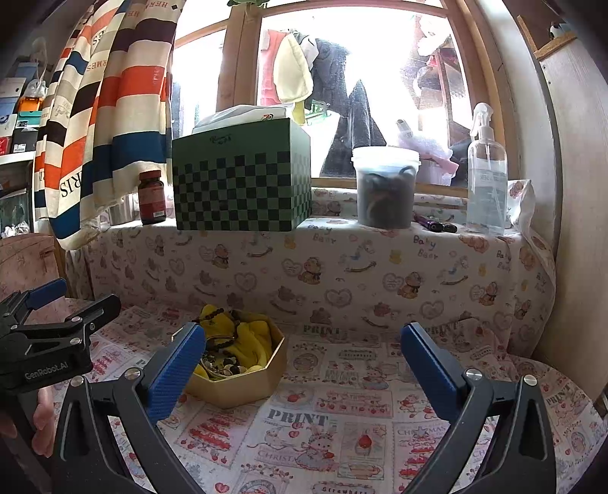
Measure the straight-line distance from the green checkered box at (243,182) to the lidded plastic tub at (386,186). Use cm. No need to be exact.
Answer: 17 cm.
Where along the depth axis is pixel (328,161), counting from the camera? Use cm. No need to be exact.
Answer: 75 cm.
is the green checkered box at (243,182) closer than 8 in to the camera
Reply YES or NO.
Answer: NO.
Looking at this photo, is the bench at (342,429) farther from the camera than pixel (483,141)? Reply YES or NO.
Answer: NO.
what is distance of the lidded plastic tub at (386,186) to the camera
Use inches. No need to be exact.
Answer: 11 in.
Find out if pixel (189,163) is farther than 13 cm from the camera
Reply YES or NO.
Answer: YES.
